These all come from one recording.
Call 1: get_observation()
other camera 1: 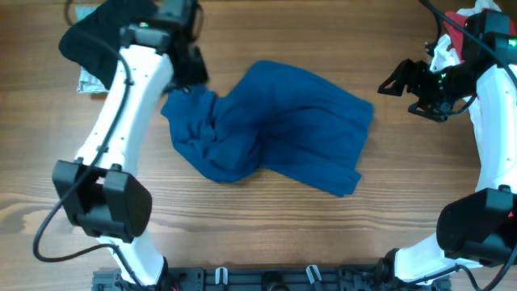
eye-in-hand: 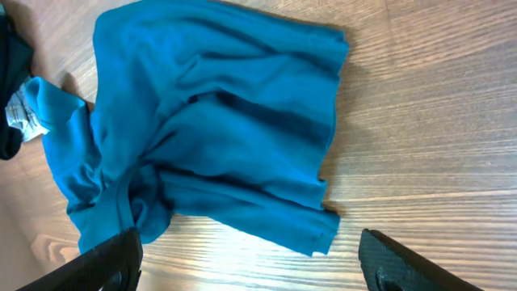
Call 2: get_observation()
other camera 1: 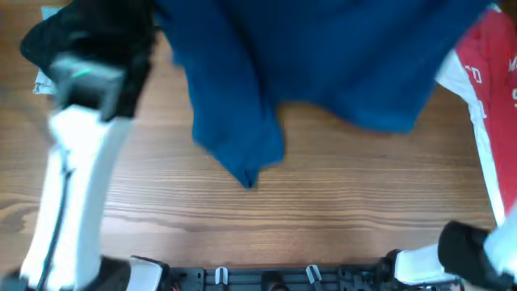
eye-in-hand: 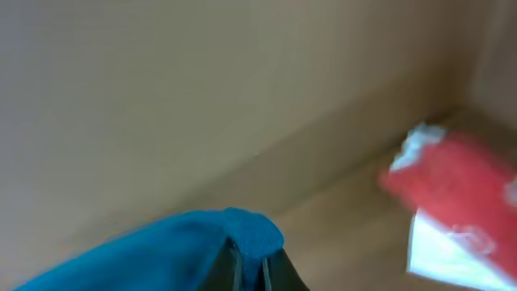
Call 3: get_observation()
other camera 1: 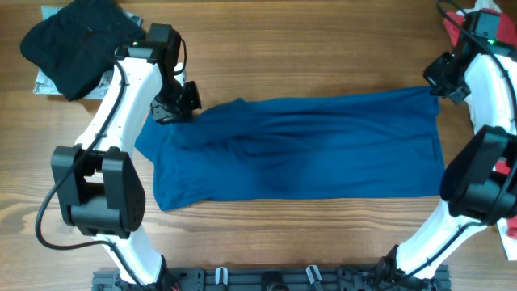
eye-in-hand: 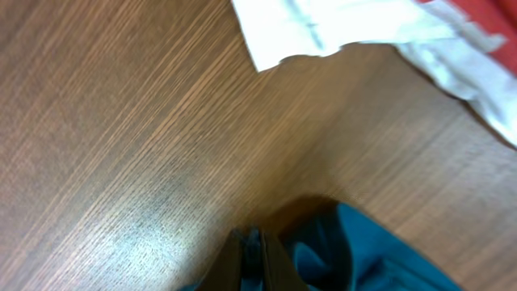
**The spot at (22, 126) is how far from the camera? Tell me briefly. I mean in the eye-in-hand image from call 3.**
Its depth is about 19.8 centimeters.

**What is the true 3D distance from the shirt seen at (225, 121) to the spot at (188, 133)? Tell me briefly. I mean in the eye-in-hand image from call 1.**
Close to 7.1 centimeters.

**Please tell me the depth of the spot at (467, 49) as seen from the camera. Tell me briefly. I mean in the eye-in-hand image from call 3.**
I'd say 15.5 centimeters.

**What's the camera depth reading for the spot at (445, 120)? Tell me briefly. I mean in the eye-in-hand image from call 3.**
It's roughly 17.1 centimeters from the lens.

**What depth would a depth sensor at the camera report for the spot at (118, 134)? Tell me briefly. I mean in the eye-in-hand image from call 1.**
38.4 centimeters from the camera.

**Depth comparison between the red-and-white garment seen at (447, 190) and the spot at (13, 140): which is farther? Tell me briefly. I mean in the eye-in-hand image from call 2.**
The farther one is the red-and-white garment seen at (447, 190).

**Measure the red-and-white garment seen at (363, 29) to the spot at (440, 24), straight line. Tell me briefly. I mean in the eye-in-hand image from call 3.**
About 4.3 centimeters.

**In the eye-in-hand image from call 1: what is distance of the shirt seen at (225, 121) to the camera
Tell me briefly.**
28.9 centimeters.

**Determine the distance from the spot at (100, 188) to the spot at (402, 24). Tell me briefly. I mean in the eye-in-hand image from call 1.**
That's roughly 48.5 centimeters.

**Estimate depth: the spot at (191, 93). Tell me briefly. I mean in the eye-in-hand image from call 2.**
The camera is 39.8 centimeters from the spot at (191, 93).

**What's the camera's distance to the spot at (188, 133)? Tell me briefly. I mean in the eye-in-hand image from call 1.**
Looks like 33.5 centimeters.

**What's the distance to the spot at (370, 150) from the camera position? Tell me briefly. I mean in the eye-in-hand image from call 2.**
Its depth is about 63.7 centimeters.

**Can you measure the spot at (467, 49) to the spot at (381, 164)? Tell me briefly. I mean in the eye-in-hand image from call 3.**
Approximately 8.5 centimeters.

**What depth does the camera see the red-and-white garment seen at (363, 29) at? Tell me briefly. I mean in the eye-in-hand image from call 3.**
That's 15.8 centimeters.

